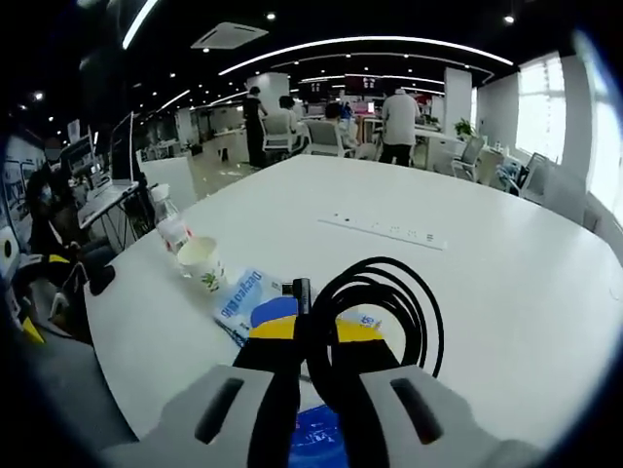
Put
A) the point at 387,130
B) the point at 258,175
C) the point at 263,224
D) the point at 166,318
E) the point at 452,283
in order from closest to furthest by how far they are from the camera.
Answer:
1. the point at 166,318
2. the point at 452,283
3. the point at 263,224
4. the point at 258,175
5. the point at 387,130

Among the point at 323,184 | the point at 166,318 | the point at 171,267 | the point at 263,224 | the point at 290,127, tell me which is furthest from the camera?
the point at 290,127

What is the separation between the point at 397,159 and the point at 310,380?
2.773 meters

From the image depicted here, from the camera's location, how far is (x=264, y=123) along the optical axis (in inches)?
110.01

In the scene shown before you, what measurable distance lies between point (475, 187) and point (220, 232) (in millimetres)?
971

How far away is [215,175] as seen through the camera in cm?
361.3

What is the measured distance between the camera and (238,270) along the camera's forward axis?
0.357 meters

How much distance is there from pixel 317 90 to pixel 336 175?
3118mm

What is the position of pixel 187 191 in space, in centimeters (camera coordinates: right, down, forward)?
(-130.6, -38.8, 178.0)

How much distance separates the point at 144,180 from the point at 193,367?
778mm

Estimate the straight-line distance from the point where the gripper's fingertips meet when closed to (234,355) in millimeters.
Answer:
183

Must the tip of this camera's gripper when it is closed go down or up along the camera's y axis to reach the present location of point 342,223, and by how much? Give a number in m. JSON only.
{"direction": "up", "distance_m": 0.069}

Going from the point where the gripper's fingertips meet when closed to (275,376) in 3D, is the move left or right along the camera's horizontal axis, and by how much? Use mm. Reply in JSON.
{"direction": "left", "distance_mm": 26}

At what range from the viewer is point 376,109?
8.953 feet

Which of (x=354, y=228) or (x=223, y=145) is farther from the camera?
(x=223, y=145)

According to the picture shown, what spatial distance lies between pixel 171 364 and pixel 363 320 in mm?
279

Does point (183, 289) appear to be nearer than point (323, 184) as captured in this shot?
Yes

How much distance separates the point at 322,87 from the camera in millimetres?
2905

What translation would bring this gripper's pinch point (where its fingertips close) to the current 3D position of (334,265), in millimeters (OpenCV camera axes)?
(22, 8, 232)

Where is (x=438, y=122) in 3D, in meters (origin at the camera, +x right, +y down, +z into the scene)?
(3.236, -2.830, 4.185)

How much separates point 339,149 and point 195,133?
5059mm

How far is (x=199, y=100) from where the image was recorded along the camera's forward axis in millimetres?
4417

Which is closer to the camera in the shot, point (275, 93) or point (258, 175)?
point (258, 175)

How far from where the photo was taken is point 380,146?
102.32 inches

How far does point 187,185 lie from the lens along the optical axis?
1763mm

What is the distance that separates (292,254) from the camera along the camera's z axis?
1.285ft

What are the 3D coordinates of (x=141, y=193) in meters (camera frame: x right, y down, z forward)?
(-0.727, -0.151, 0.622)
